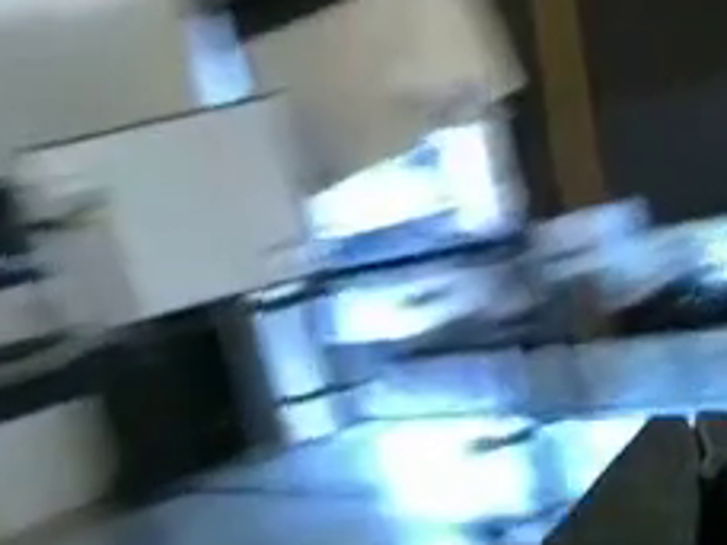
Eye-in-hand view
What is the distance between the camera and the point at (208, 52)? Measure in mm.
4761 millimetres
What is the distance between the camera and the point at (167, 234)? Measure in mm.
4288 millimetres
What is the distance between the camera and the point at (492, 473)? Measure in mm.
4045 millimetres
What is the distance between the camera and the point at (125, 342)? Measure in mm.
3578 millimetres
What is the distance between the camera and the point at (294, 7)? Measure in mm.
4592 millimetres
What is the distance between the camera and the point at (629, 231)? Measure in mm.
2960 millimetres
